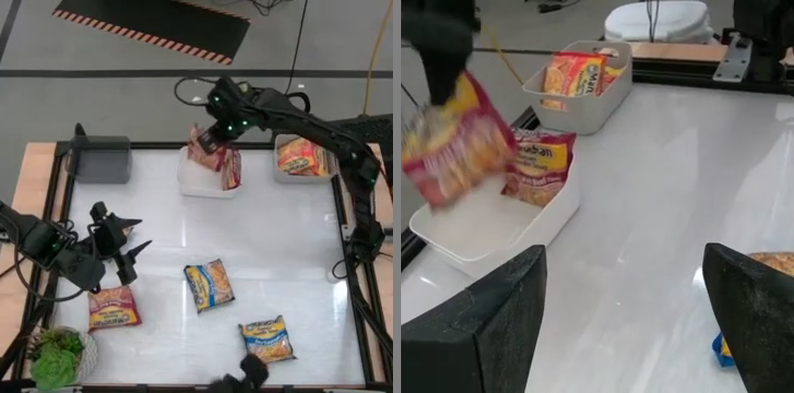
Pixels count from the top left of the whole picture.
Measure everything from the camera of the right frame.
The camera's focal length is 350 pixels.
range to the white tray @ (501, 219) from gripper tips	42.5 centimetres
